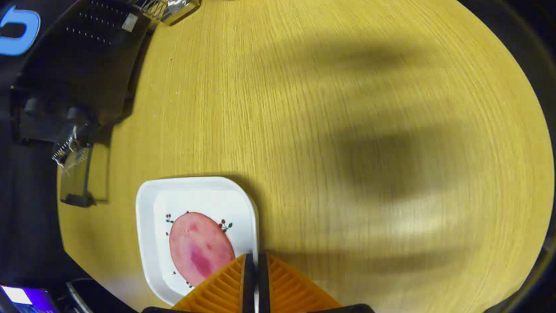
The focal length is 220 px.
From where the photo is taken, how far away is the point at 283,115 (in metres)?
0.169

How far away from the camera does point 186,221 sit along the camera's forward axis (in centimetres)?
18.3

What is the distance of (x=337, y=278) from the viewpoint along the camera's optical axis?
0.449ft

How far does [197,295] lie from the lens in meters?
0.081

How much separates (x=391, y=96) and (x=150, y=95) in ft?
0.925

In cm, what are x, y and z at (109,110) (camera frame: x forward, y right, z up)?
(23.2, -23.0, 7.9)

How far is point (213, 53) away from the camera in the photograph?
0.212 metres

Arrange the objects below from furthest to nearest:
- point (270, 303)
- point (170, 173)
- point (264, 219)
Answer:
point (170, 173) → point (264, 219) → point (270, 303)

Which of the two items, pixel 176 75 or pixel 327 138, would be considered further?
pixel 176 75

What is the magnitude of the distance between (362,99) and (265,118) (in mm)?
78

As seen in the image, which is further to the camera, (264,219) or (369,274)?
(264,219)

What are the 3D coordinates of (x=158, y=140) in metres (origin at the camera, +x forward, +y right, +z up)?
(0.230, -0.139, 0.024)

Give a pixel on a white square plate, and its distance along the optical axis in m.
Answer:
(160, 199), 0.207 m

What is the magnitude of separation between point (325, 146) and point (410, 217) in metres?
0.083

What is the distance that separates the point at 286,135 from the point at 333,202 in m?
0.067

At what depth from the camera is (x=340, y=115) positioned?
0.151 m

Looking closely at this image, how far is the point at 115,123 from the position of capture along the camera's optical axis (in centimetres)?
28.8

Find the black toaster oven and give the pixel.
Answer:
(83, 62)

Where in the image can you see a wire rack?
(68, 149)

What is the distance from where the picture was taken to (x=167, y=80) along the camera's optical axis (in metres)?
0.238
